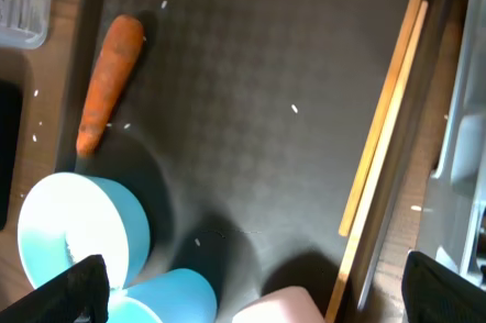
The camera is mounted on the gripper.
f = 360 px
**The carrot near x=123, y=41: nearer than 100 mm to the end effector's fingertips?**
no

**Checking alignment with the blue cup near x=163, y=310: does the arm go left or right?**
left

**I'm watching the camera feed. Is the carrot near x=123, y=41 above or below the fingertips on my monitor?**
above

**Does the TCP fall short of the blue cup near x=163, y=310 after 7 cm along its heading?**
yes

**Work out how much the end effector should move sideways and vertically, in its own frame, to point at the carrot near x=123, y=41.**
left: 112 mm, up: 34 mm

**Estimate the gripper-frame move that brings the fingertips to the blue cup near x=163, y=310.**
left: 63 mm, down: 120 mm, forward: 98 mm

